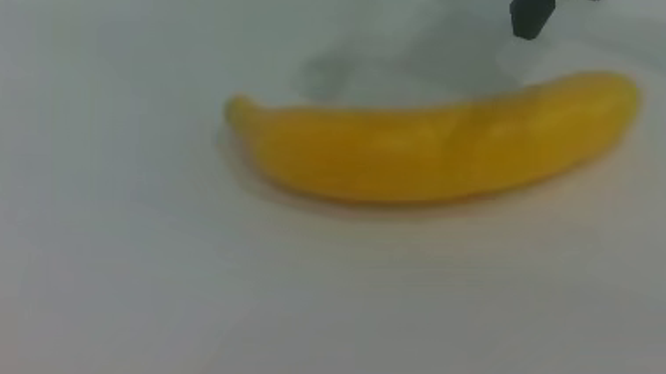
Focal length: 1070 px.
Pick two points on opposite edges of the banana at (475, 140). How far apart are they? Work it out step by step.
Physical span ≈ 15.9 cm
Endpoints: (249, 156), (626, 130)
Span in pixels = √((626 - 249)² + (156 - 130)²) = 378 px
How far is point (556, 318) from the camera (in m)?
0.362
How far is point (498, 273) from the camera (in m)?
0.383
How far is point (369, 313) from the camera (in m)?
0.361
